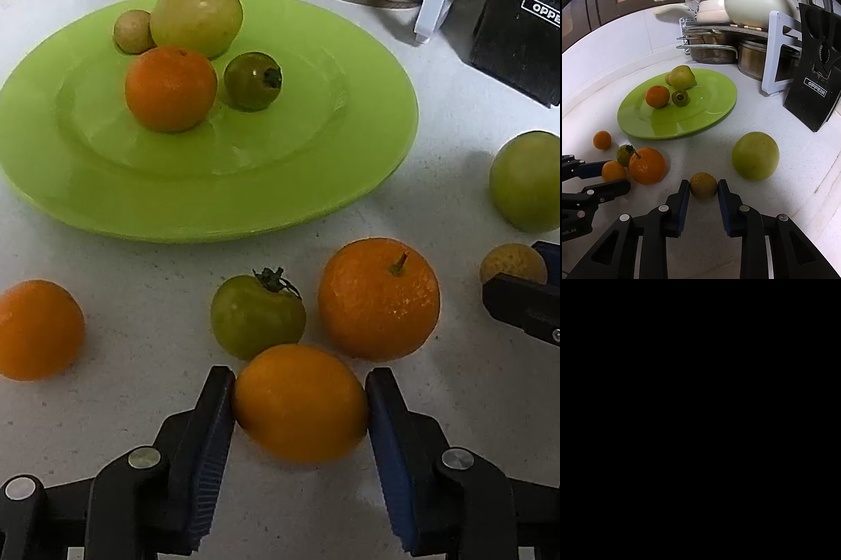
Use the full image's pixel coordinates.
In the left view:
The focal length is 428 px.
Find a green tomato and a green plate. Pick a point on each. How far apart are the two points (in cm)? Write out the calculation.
Green tomato: pixel (255, 315), depth ≈ 12.3 cm
Green plate: pixel (361, 124), depth ≈ 19.3 cm
Gap across the image ≈ 9.2 cm
Depth gap = 19.3 - 12.3 = 7.0 cm
Total distance = √(gap across the image² + depth gap²) = √(9.2² + 7.0²) = 11.6 cm
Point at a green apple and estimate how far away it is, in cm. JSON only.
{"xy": [535, 179], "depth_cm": 16.6}
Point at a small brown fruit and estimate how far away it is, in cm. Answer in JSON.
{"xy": [134, 31], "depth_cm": 20.1}
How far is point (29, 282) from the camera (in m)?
0.114
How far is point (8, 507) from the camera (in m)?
0.055
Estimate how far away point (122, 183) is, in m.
0.156
